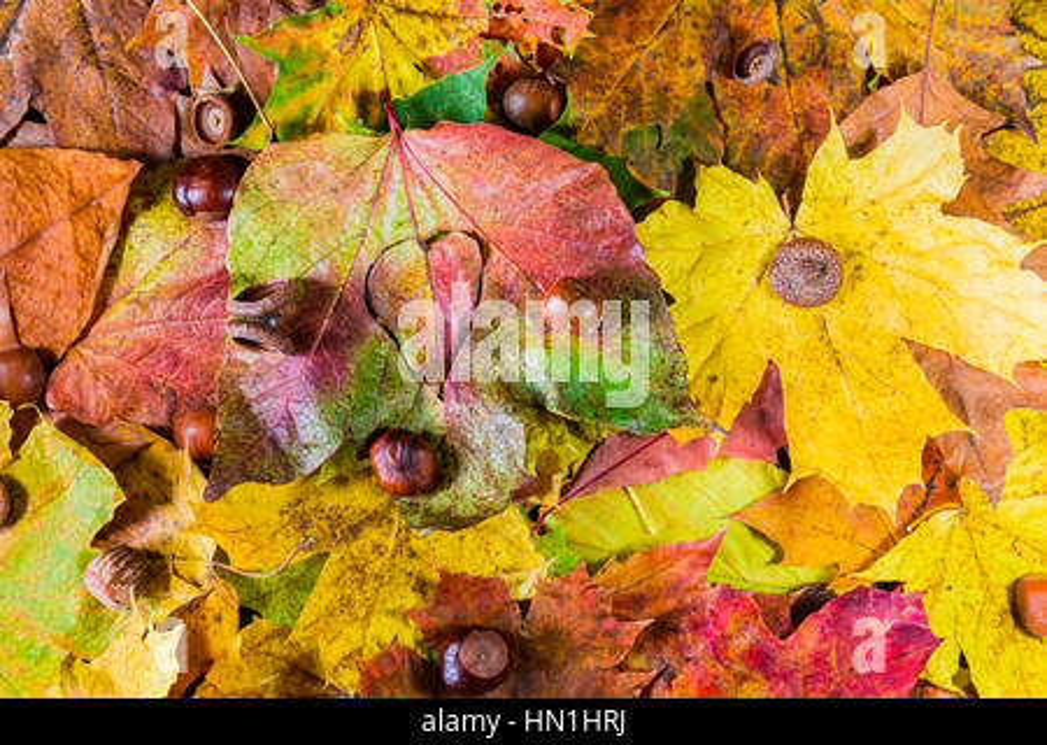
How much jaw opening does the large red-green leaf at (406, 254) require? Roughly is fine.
11 cm
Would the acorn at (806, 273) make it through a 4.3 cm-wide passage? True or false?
true
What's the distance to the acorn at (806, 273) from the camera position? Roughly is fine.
31 cm
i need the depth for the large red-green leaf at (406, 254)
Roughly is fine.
30 cm
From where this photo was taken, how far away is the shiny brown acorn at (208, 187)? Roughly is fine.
32 cm
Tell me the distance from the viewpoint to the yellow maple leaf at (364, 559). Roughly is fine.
32 cm
